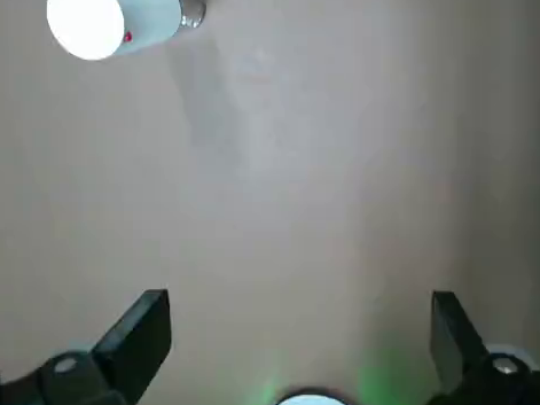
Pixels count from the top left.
**Is the white cap @ (x=85, y=12) less than 0.6 m from where the fingers end? Reply YES or NO.**
YES

